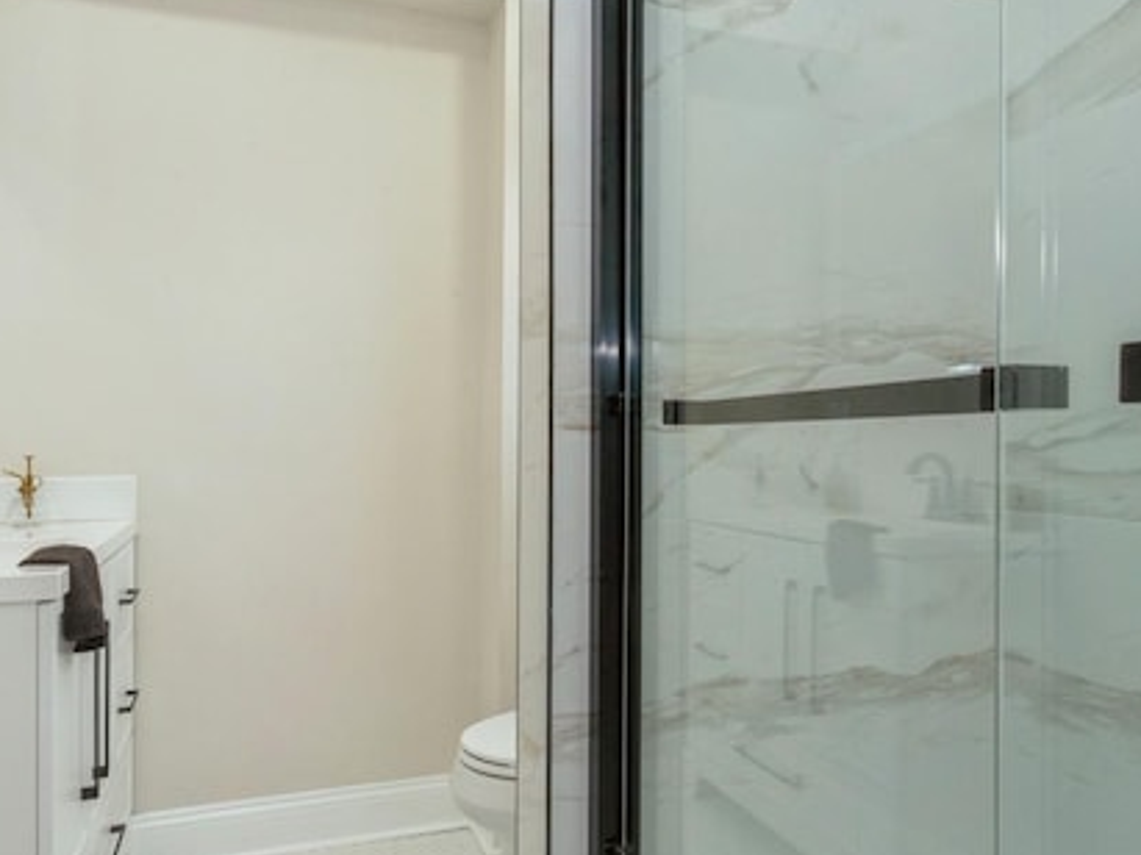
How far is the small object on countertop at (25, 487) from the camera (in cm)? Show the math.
Edges: (22, 458), (34, 519)
Physical size ≈ 15.4 cm
Size in the image = √((34 − 22)² + (519 − 458)²) = 62 px
Focal length ≈ 920 px
Depth = focal length × physical size / size in the image = 920 × 15.4 / 62 = 228.5 cm
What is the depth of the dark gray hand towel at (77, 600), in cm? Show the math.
Edges: (44, 546), (103, 646)
Physical size ≈ 19.0 cm
Size in the image = √((103 − 44)² + (646 − 546)²) = 116 px
Depth = focal length × physical size / size in the image = 920 × 19.0 / 116 = 150.7 cm
